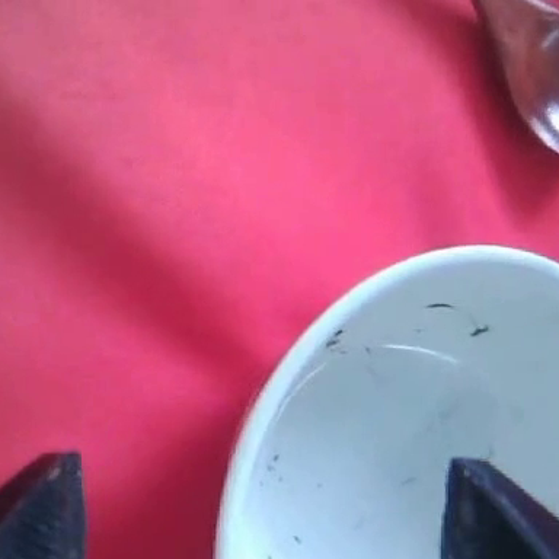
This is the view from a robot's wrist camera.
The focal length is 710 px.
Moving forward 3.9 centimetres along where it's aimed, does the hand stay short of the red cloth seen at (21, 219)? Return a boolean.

true

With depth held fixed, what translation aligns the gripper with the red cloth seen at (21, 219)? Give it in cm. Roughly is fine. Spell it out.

left six centimetres, then up three centimetres

